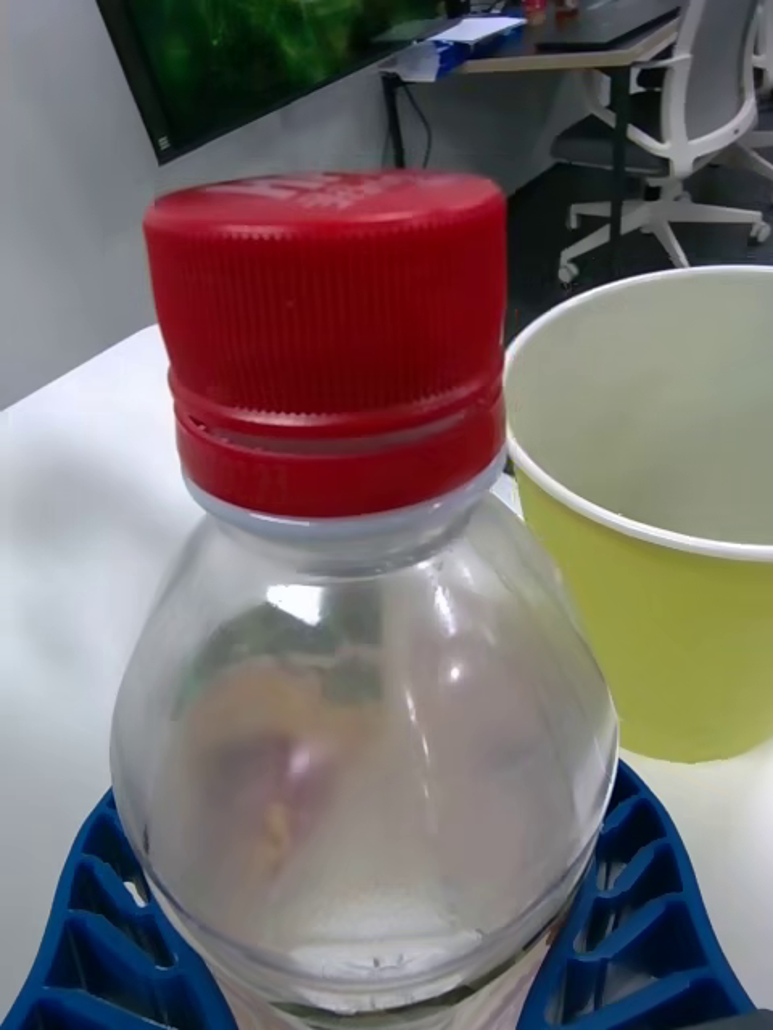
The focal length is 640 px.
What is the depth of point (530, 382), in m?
0.336
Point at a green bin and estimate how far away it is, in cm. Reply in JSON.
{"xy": [677, 646], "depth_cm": 28.4}
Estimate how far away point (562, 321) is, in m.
0.340
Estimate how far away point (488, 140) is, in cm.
254.5
